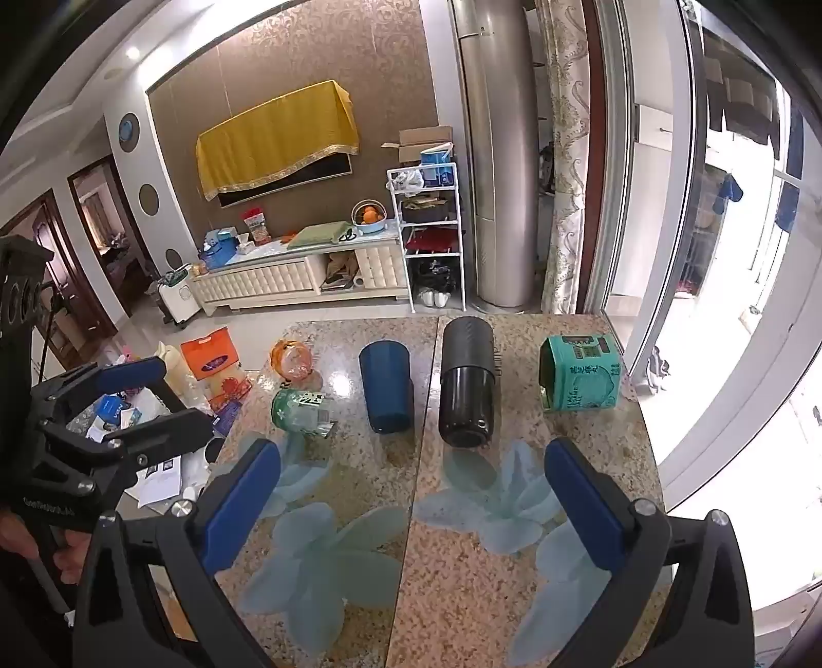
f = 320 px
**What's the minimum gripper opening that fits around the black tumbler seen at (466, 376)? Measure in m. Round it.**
0.07

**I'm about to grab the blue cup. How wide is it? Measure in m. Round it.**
0.07

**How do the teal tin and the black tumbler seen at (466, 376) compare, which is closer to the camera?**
teal tin

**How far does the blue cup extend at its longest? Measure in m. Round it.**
0.13

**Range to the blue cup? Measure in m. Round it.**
0.43

